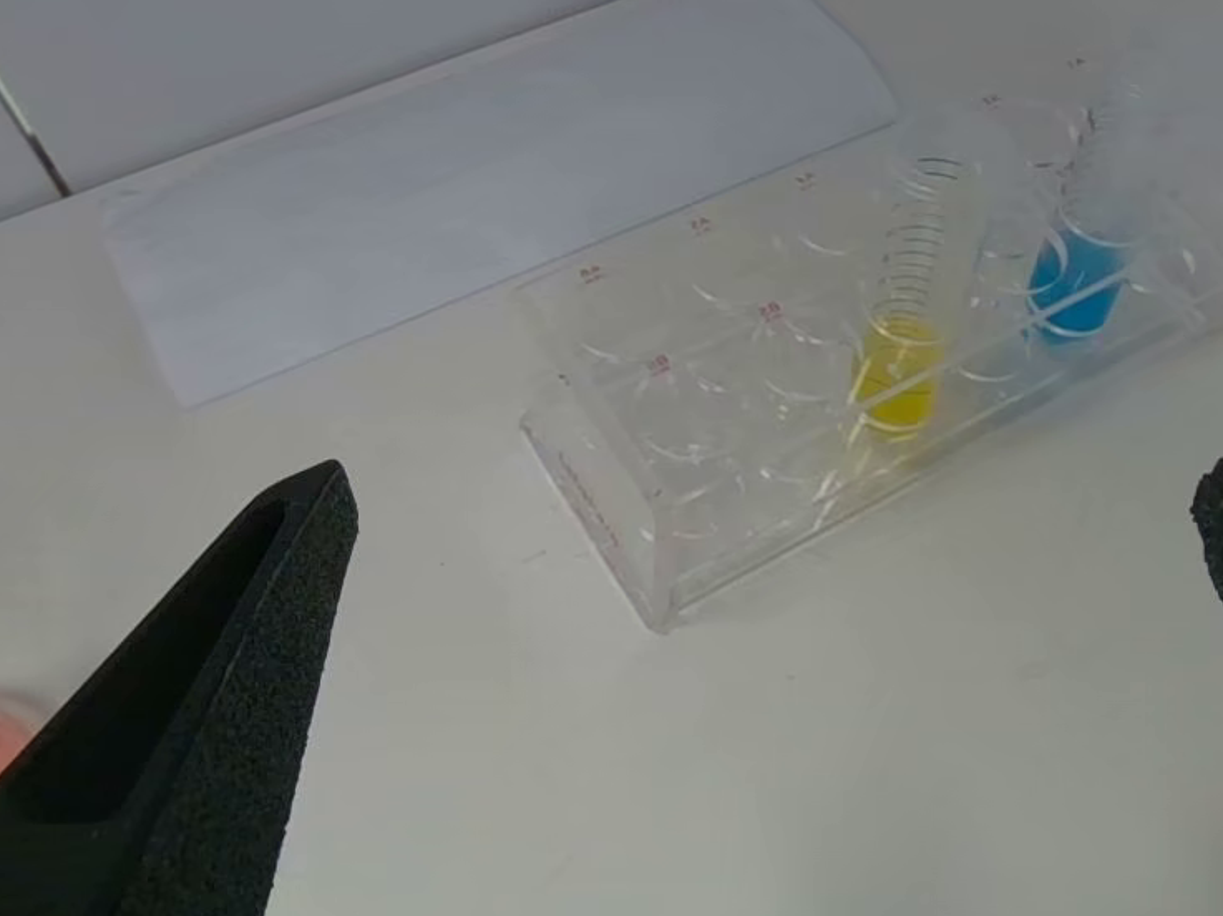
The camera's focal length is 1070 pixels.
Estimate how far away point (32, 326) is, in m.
0.369
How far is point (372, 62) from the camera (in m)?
0.427
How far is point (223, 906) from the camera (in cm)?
8.4
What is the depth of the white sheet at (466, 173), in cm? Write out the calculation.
Physical size: about 30.2 cm
Opposite edges: (138, 308), (834, 24)
Apparent size = sqrt((834 - 138)^2 + (308 - 24)^2) = 752 px
Distance from the camera = focal length * physical size / apparent size = 1070 * 30.2 / 752 = 43.0 cm
